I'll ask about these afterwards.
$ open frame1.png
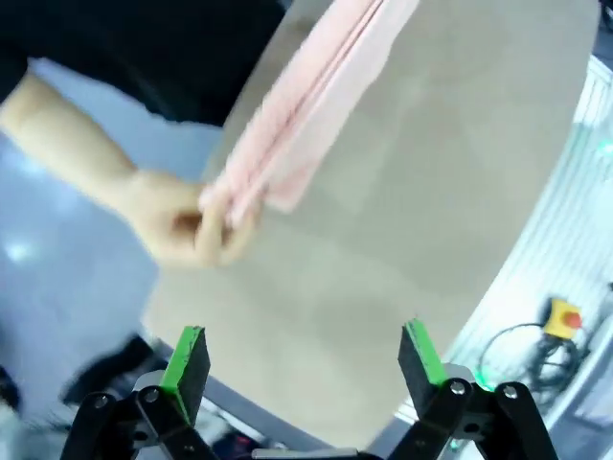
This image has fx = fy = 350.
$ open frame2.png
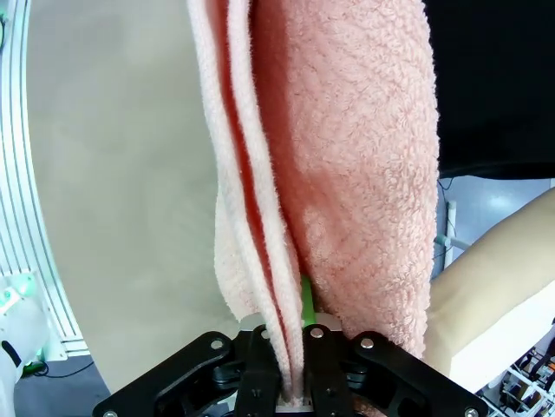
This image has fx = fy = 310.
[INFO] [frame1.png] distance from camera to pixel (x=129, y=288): 1796 mm
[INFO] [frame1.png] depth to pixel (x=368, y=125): 596 mm
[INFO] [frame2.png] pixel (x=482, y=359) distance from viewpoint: 916 mm
